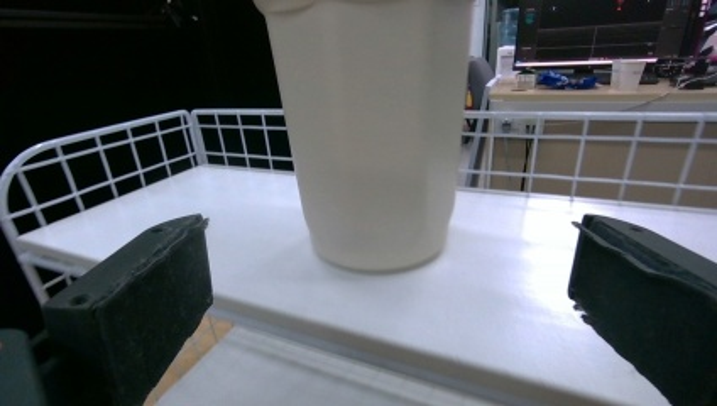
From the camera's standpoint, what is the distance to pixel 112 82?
108.5 centimetres

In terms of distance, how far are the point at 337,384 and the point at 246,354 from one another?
10.4cm

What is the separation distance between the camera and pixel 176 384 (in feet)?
1.125

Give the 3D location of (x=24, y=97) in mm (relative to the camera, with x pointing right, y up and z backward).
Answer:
(-821, 259, -900)

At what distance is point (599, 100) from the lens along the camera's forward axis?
3.247 feet

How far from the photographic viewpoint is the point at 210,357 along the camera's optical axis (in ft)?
1.212

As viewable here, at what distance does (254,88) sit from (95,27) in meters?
0.489

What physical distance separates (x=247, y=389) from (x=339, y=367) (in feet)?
0.278

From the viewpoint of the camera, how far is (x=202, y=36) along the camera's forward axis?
1.233m

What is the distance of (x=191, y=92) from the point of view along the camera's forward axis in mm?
1300

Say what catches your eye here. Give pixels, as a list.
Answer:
- cup [376, 127]

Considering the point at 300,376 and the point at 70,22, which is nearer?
the point at 300,376

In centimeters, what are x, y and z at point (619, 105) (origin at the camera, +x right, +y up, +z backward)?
(70.1, 25.9, -97.6)

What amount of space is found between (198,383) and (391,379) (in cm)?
18.1

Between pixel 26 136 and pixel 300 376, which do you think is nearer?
pixel 300 376

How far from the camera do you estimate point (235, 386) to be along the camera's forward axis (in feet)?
1.106

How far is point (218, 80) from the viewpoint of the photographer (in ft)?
4.250
